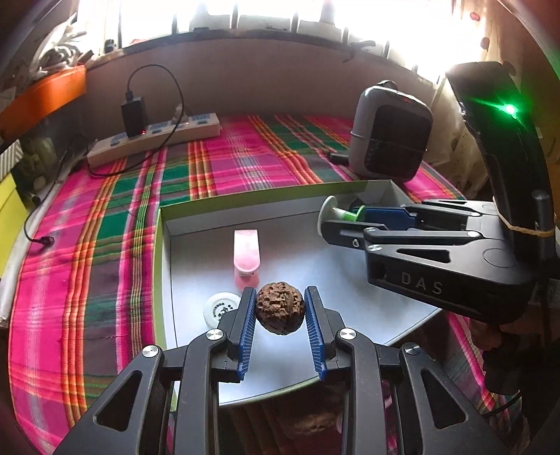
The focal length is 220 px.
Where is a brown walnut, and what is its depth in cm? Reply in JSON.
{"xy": [279, 308], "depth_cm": 10.3}
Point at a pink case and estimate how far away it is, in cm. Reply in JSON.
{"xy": [247, 257], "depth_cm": 14.3}
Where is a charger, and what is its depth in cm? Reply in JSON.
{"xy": [134, 117], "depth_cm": 26.2}
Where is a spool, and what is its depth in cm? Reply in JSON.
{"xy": [341, 213], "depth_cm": 15.7}
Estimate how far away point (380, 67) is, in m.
0.415
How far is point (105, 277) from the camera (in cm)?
14.1
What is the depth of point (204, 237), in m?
0.181
